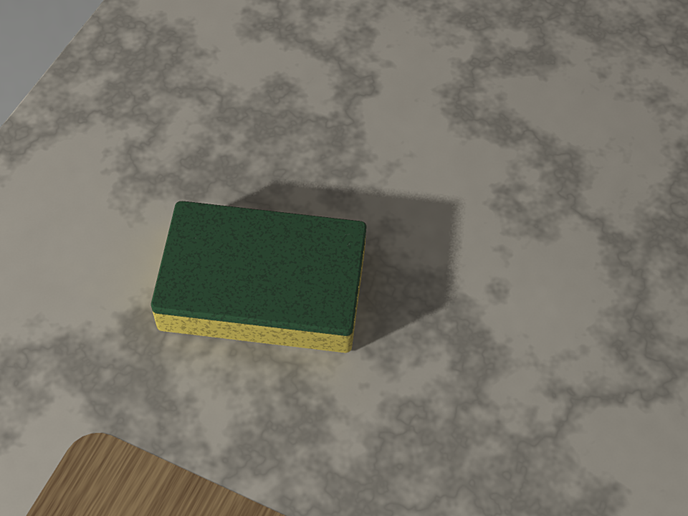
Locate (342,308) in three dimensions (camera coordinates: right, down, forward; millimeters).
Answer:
(-1, 25, 531)

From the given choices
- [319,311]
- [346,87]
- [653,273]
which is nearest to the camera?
[319,311]

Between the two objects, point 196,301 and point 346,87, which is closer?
point 196,301

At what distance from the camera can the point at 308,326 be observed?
526 millimetres

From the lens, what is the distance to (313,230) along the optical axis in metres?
0.554

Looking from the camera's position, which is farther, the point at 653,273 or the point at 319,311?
the point at 653,273

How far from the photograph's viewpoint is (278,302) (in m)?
0.532

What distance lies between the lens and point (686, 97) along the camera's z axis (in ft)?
2.087

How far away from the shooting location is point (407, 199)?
596 millimetres

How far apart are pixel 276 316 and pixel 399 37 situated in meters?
0.216

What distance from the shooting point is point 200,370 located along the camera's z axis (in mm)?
541

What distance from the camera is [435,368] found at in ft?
1.784

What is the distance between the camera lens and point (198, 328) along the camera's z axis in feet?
1.777

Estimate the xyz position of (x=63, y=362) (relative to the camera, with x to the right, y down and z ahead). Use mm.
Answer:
(-139, 52, 542)

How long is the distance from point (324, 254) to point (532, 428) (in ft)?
0.436

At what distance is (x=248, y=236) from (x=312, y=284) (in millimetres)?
43

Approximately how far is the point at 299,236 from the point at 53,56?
55.66 inches

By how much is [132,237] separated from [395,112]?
6.53 inches

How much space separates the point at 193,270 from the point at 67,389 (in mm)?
84

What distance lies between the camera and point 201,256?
0.545 metres

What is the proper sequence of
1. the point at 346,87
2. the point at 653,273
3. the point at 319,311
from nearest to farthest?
the point at 319,311
the point at 653,273
the point at 346,87

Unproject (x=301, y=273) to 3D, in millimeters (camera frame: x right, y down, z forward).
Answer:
(-21, 8, 541)
